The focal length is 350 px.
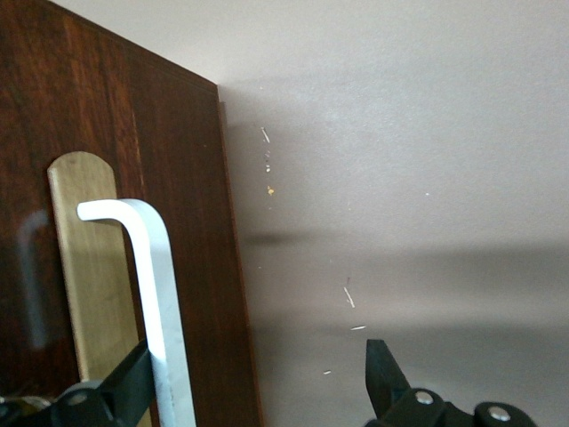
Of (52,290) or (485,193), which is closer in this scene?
(52,290)

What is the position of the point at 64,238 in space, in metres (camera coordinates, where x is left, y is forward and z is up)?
(0.088, 0.136, -0.009)

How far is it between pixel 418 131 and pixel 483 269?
10.3 cm

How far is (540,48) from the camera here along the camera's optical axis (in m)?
0.207

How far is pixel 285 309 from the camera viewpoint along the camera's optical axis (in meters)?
0.281

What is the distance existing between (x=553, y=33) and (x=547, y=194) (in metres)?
0.096

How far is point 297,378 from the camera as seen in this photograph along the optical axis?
28.4 centimetres

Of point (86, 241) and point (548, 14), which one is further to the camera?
point (548, 14)

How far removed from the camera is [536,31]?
8.13 inches

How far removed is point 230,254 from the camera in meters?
0.272

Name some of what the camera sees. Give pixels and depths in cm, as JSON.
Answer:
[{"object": "handle", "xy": [156, 285], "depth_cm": 13.4}, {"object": "brass plate", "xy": [90, 267], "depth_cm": 14.3}]

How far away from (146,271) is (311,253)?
6.09 inches

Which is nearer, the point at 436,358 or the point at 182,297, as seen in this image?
the point at 182,297

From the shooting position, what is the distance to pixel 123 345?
0.153 meters

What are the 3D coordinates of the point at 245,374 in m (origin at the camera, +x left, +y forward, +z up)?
(0.033, 0.272, -0.125)

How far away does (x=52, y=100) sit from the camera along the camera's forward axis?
0.462 ft

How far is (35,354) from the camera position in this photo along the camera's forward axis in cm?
12.3

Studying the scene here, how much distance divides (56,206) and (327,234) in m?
0.178
